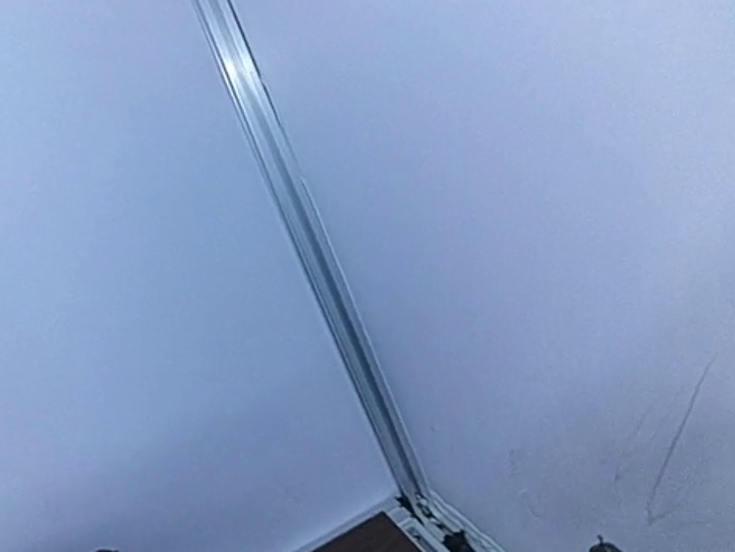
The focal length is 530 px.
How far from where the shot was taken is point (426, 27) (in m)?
0.257

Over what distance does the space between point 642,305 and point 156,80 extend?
484mm

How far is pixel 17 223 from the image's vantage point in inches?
17.49

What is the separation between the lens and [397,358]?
0.522 meters

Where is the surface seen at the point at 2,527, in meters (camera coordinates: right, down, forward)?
(-0.413, 0.281, 0.447)

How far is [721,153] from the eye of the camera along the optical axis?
5.85 inches

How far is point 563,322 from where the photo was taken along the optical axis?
0.876ft

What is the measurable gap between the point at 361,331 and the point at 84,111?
0.375m

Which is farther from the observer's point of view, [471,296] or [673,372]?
[471,296]

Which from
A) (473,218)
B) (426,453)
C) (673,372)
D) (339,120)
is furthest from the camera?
(426,453)

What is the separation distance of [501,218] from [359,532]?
1.450ft

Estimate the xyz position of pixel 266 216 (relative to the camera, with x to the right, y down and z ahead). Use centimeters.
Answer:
(-10.5, -6.2, 54.4)

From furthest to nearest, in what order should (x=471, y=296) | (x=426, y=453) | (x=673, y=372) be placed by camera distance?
1. (x=426, y=453)
2. (x=471, y=296)
3. (x=673, y=372)

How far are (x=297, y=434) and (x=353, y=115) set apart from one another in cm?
36.5

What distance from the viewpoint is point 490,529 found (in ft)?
1.600

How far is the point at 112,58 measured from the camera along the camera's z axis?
46.5 cm

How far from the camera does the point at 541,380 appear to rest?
30.9 centimetres

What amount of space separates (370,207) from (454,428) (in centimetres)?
21.4

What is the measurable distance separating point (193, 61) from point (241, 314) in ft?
0.896

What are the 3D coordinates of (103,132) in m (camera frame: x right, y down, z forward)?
(-0.263, -0.147, 0.471)

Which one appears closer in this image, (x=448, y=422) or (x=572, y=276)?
(x=572, y=276)

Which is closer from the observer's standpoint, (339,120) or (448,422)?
(339,120)

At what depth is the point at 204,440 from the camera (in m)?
0.535
